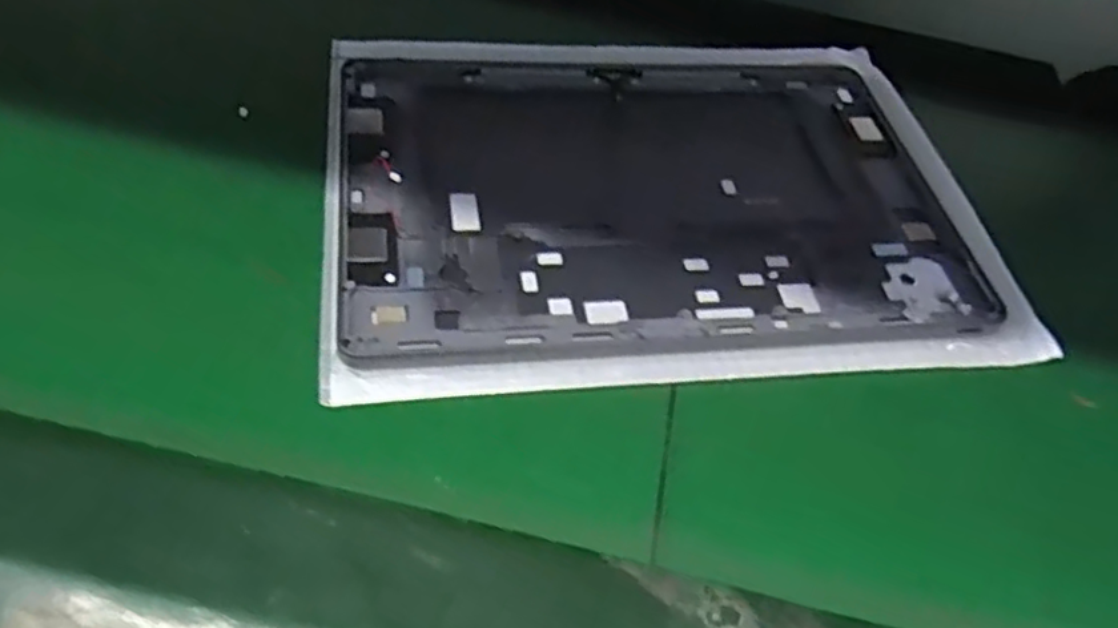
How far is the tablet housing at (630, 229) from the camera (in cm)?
35.2
